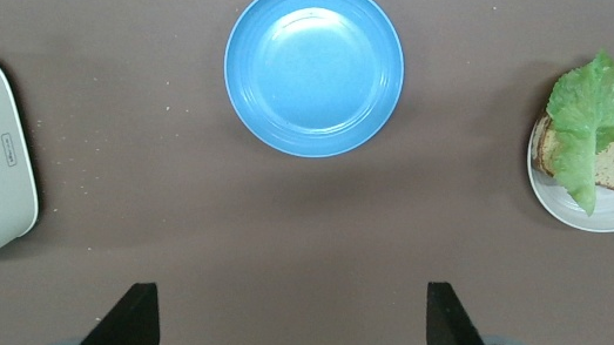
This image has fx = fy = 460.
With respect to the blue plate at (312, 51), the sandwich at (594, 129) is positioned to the right in the frame.
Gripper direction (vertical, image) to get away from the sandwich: down.
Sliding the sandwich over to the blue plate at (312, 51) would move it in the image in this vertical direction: up.
